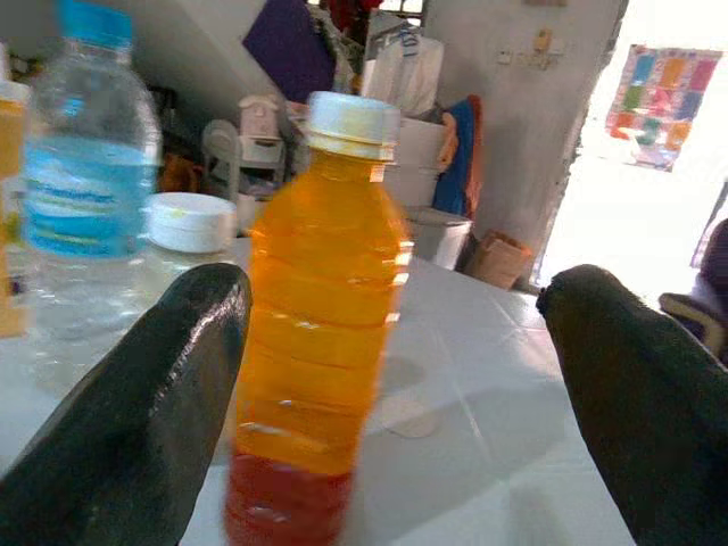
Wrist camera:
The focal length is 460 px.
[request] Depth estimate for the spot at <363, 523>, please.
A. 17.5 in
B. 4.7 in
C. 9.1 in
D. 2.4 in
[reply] C
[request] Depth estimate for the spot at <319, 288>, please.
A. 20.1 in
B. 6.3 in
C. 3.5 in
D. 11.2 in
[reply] B
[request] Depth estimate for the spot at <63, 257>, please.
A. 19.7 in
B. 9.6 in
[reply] B
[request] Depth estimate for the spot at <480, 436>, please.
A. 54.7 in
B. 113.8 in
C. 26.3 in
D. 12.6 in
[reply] D
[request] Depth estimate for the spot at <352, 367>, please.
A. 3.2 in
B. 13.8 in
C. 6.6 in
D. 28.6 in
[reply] C
